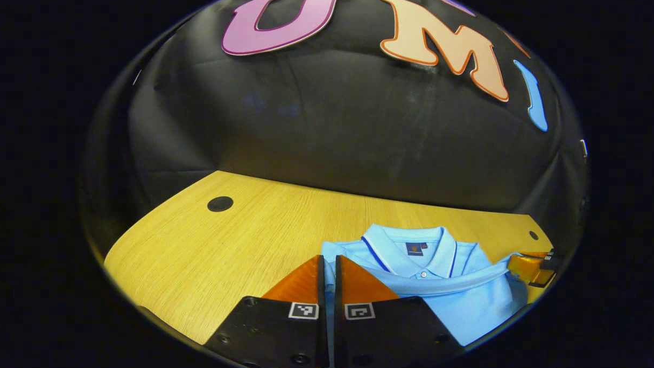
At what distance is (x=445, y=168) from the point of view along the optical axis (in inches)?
11.80

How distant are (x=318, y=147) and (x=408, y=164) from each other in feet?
0.602

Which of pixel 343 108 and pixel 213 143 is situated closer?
pixel 343 108

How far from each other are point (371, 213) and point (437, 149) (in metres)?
0.197

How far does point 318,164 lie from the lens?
0.350m

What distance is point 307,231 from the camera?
0.258 metres

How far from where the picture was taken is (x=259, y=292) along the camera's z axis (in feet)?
0.467

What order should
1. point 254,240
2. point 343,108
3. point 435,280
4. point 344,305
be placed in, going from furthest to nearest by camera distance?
point 343,108 → point 254,240 → point 435,280 → point 344,305

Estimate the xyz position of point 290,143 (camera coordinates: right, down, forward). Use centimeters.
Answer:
(-7.3, -9.4, 33.4)

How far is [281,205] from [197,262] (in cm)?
19.7

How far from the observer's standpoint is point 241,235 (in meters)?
0.231

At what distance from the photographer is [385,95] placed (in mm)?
254

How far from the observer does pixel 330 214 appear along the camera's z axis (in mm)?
309

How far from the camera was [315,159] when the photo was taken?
34.5cm

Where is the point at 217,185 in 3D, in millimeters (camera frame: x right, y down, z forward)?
(-268, 2, 361)

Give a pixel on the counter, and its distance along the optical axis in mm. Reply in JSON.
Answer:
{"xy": [215, 246], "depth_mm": 195}

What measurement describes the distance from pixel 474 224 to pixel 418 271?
24.9cm

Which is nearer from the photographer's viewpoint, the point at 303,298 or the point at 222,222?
the point at 303,298

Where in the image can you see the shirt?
[445, 289]
